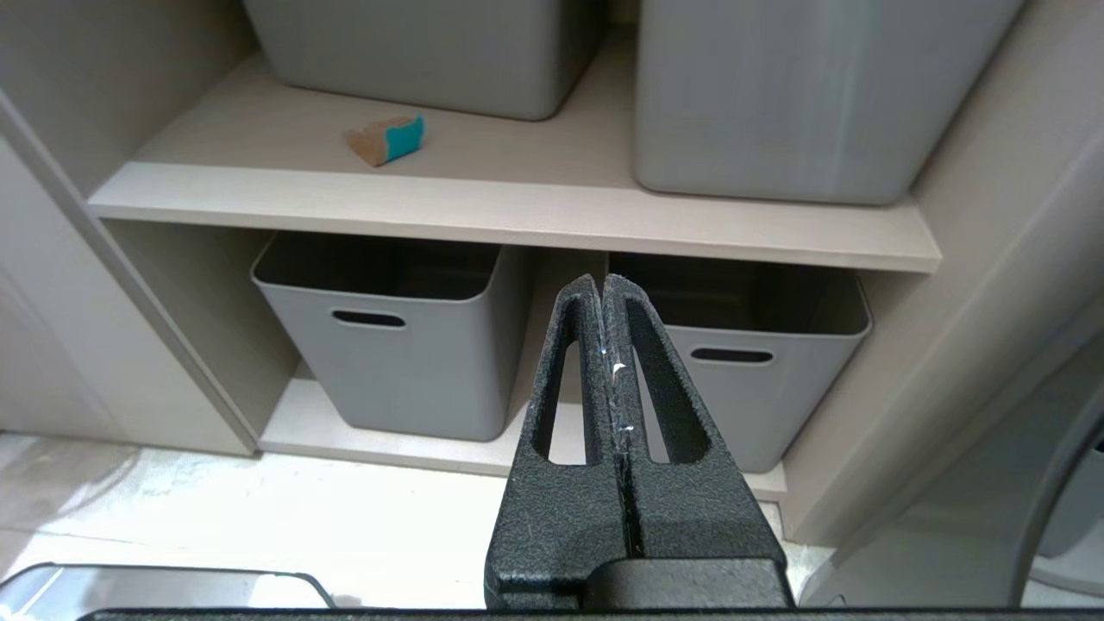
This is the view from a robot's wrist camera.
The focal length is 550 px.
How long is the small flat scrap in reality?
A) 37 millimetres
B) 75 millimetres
B)

